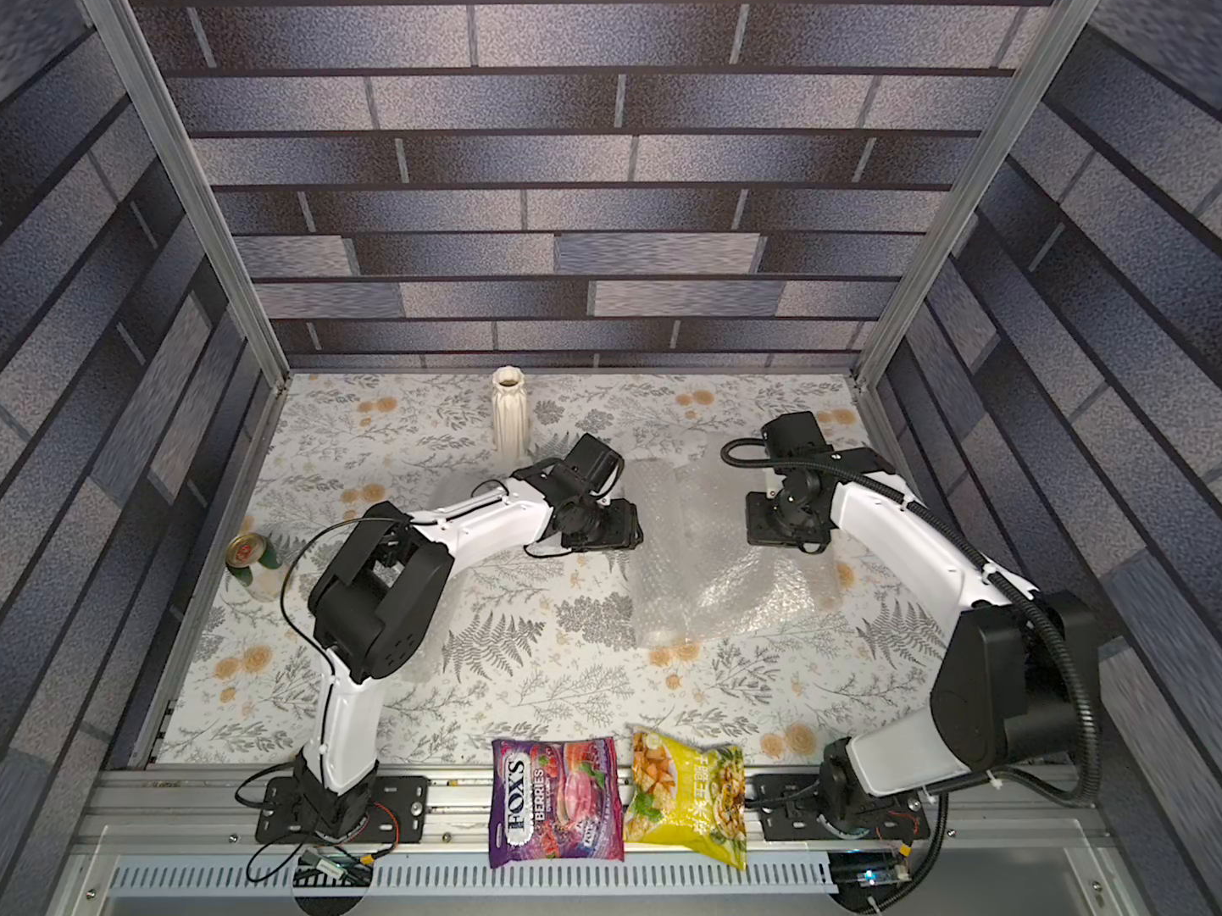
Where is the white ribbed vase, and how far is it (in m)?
(509, 384), 0.980 m
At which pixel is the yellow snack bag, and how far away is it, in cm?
(680, 792), 73.3 cm
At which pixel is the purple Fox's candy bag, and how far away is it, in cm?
(547, 799), 73.8 cm
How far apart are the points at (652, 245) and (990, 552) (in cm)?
71.3
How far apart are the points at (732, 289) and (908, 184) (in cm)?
30.9
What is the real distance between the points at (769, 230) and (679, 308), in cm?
20.7
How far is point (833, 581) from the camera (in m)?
0.916
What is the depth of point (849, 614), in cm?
92.2
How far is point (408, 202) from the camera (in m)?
0.999
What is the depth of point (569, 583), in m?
0.950
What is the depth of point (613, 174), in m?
0.967
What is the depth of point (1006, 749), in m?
0.440
